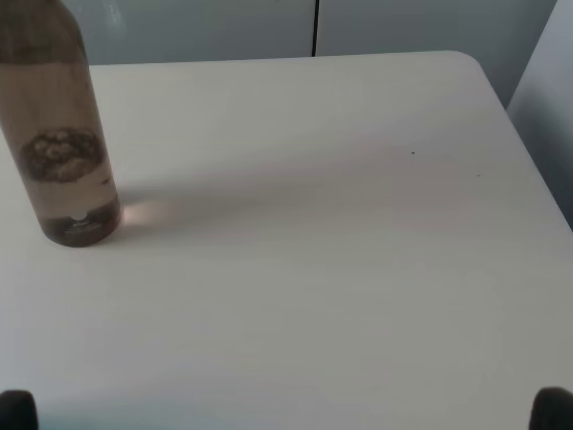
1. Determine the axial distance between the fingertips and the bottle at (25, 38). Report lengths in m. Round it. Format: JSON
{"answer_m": 0.27}
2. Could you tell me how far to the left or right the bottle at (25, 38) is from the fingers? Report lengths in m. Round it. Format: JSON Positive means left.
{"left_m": 0.12}
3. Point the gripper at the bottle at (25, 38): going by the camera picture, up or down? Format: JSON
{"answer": "up"}
